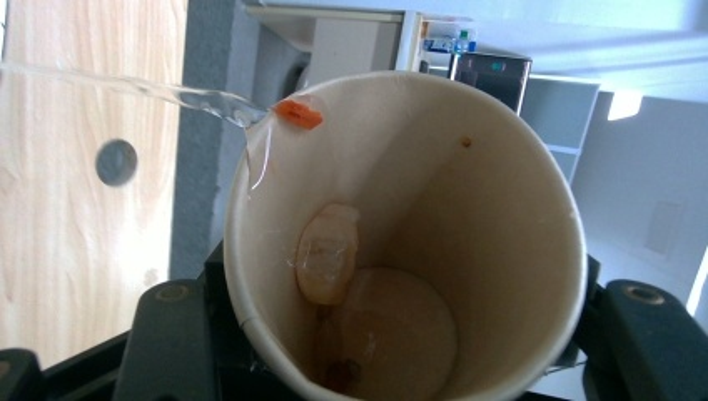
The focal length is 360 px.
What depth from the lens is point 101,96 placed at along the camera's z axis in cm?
34.4

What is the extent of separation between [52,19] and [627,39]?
1.573m

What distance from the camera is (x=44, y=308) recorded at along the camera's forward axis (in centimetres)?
33.2

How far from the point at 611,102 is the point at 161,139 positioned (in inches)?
95.00

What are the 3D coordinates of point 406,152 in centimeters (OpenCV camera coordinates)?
(1.8, -1.6, 12.0)

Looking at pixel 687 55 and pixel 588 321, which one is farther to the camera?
pixel 687 55

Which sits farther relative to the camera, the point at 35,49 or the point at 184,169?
the point at 184,169

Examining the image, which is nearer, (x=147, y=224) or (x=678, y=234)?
(x=147, y=224)

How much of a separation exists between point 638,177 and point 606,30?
1.281 m

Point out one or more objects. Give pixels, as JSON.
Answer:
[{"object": "pale chunk", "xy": [328, 254]}, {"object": "orange scrap", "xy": [298, 114]}]

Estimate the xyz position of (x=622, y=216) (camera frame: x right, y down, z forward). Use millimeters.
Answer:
(1600, 96, 2141)

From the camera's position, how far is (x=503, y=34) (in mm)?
1370

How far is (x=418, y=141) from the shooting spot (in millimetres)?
115

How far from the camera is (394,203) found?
140 millimetres

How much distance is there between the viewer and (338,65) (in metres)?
1.435

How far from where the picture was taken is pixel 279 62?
6.128 ft

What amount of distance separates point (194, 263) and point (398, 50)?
1.193m

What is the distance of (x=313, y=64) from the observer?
146.6cm
